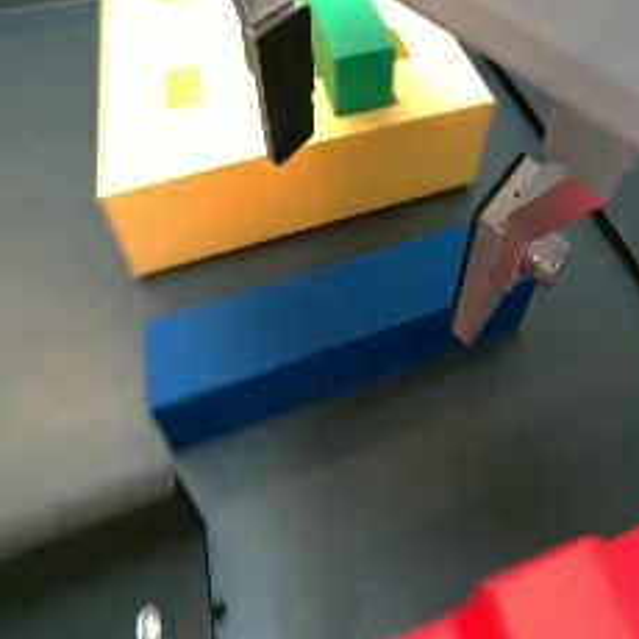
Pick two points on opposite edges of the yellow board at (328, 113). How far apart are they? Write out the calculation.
Real span ≈ 23.3 cm
Edge pixels: (101, 113), (490, 113)
Apparent span = 490 - 101 = 389 px
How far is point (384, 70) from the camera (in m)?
0.247
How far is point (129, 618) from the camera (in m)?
0.177
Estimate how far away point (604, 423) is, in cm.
22.9
